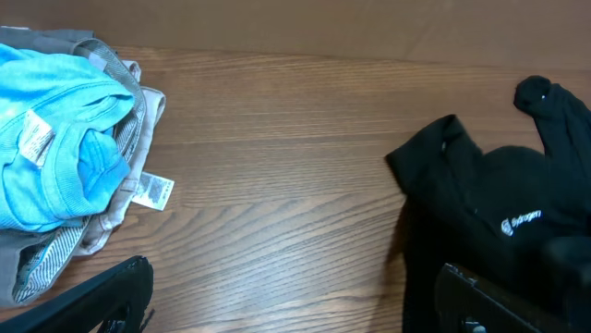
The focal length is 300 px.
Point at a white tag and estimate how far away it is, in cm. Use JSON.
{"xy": [154, 188], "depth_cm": 34.5}
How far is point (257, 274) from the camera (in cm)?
33.8
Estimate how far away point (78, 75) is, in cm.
26.0
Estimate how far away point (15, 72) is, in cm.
24.0
